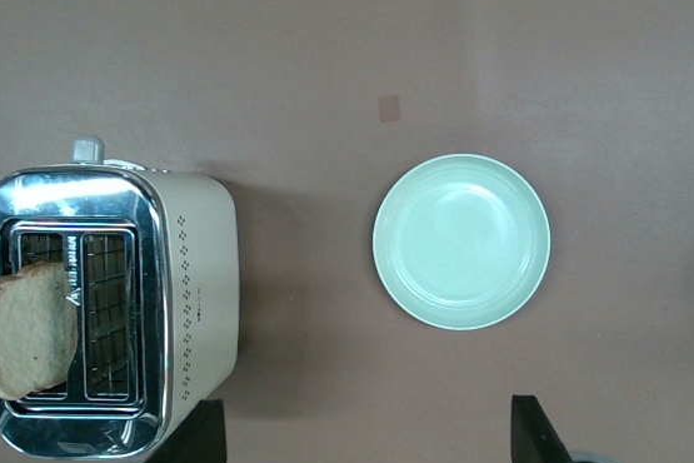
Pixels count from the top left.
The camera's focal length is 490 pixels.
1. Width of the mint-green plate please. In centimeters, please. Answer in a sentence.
The real width of the mint-green plate is roughly 19.8 cm.
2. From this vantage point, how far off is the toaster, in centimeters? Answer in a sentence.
Measured from the camera, the toaster is 39.1 cm away.
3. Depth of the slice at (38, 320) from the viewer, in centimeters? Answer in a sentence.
Measured from the camera, the slice at (38, 320) is 38.8 cm away.
